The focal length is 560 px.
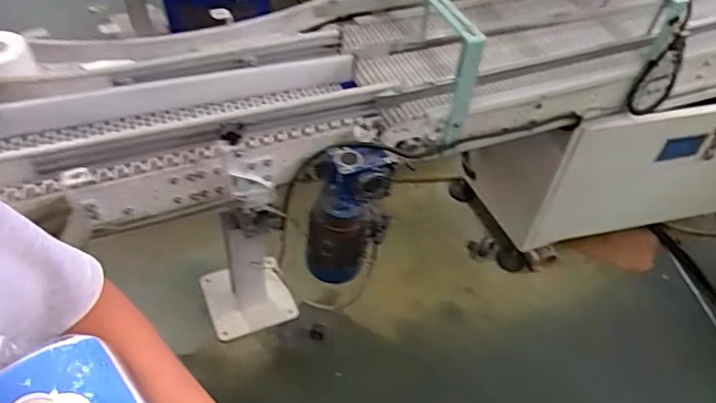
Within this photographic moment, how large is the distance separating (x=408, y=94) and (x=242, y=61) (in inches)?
13.45

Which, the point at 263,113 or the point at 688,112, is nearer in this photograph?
the point at 263,113

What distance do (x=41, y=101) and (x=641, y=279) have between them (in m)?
1.795

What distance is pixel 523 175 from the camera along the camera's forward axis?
176.8cm

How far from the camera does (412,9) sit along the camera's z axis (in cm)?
137.1

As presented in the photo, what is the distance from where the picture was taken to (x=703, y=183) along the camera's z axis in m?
1.732

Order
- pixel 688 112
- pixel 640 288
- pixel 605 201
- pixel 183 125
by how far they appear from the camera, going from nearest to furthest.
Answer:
pixel 183 125
pixel 688 112
pixel 605 201
pixel 640 288

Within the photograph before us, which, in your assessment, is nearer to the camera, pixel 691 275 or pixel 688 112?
pixel 688 112

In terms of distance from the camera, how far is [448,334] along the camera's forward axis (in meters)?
1.741

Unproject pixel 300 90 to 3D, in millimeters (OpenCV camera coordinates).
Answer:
(-121, -230, 1161)

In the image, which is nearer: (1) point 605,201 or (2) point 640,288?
(1) point 605,201

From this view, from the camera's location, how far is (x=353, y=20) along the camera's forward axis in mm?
1324

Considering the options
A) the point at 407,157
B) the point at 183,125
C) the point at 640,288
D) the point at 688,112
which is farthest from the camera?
the point at 640,288

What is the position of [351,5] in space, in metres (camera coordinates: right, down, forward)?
(-0.016, -0.457, 1.302)

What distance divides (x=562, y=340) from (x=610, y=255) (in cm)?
36.9

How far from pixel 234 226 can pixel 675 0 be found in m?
1.153

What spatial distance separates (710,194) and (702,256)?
26.7 cm

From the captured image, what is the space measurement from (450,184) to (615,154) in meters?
0.607

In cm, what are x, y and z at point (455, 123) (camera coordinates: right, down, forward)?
(20.4, -16.3, 116.7)

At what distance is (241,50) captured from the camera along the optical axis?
1.147m

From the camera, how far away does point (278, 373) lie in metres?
1.584

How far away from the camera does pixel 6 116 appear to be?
3.193ft

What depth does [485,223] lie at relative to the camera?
192.5 centimetres
